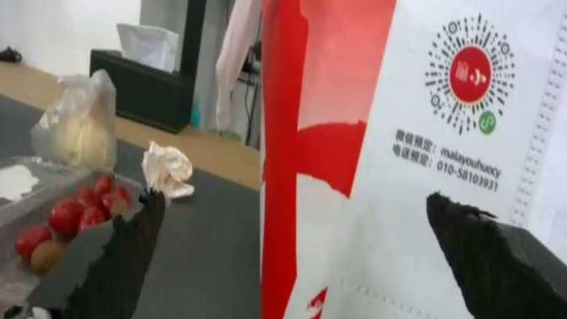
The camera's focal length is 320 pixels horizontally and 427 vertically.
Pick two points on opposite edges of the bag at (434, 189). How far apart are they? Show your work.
Physical size ~ 16.4 cm
Edges: (262, 188), (535, 190)
Size in the image = sqrt((535 - 262)**2 + (190 - 188)**2) = 273 px
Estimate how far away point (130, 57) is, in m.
0.742
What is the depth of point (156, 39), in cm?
72.8
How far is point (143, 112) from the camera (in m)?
0.724
